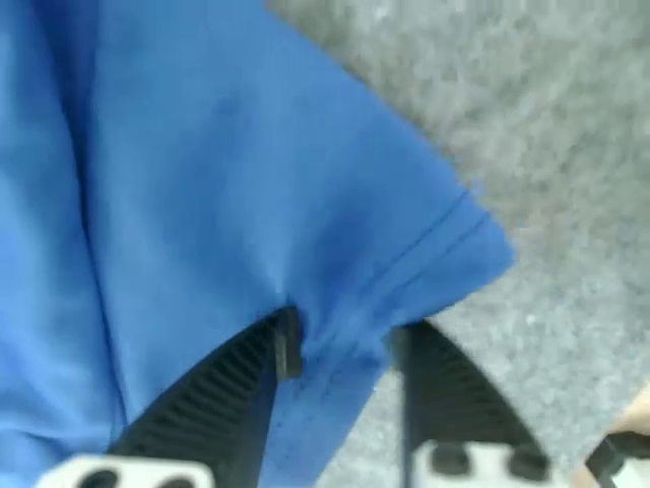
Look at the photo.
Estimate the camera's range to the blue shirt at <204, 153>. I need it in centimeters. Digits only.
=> 10.3
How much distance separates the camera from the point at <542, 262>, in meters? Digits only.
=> 0.119
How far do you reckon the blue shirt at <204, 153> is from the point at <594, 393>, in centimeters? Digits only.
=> 12.9
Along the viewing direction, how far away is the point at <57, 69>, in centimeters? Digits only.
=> 9.3
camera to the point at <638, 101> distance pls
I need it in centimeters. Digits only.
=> 10.4
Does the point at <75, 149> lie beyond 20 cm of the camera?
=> No.
